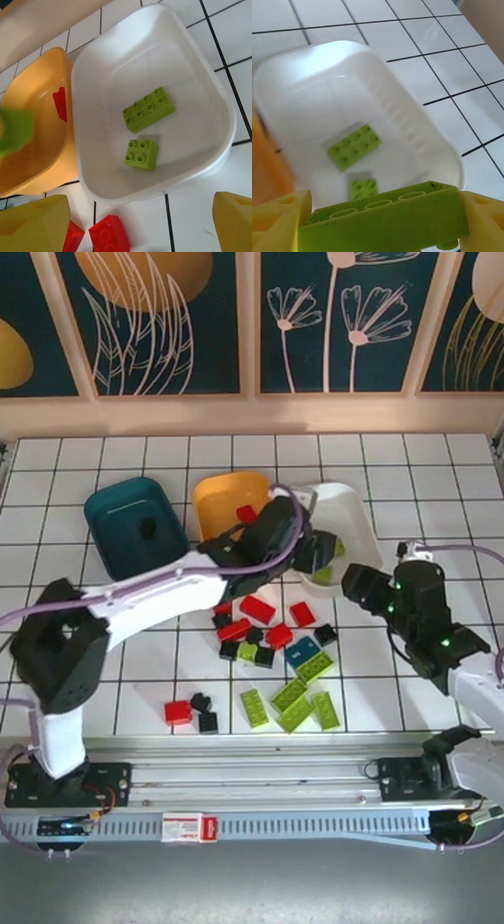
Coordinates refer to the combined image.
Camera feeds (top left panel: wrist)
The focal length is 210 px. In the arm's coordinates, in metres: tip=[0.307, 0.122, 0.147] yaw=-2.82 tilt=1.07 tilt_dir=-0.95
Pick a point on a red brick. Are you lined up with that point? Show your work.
Red brick: at (60, 103)
Going straight down, the gripper lands at: (210, 226)
Offset right in the picture: about -0.208 m
Offset up in the picture: about 0.203 m
Picture right, in the arm's axes = (cos(yaw), sin(yaw)) = (cos(-2.82), sin(-2.82)) = (-0.949, -0.316)
Picture up, in the arm's axes = (-sin(yaw), cos(yaw)) = (0.316, -0.949)
Move = offset right * picture right + offset up * picture up = -0.208 * (-0.949, -0.316) + 0.203 * (0.316, -0.949) = (0.262, -0.127) m
New position = tip + move = (0.307, 0.122) + (0.262, -0.127) = (0.569, -0.005) m
Length of the move = sqrt(0.262^2 + (-0.127)^2) = 0.291 m
Lined up (within 0.02 m)? 0.291 >= 0.02, so no
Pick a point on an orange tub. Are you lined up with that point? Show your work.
Orange tub: at (45, 134)
Going straight down, the gripper lands at: (210, 226)
Offset right in the picture: about -0.262 m
Offset up in the picture: about 0.169 m
Picture right, in the arm's axes = (cos(yaw), sin(yaw)) = (cos(-2.82), sin(-2.82)) = (-0.949, -0.316)
Picture up, in the arm's axes = (-sin(yaw), cos(yaw)) = (0.316, -0.949)
Move = offset right * picture right + offset up * picture up = -0.262 * (-0.949, -0.316) + 0.169 * (0.316, -0.949) = (0.302, -0.078) m
New position = tip + move = (0.307, 0.122) + (0.302, -0.078) = (0.609, 0.044) m
Length of the move = sqrt(0.302^2 + (-0.078)^2) = 0.312 m
Lined up (within 0.02 m)? 0.312 >= 0.02, so no
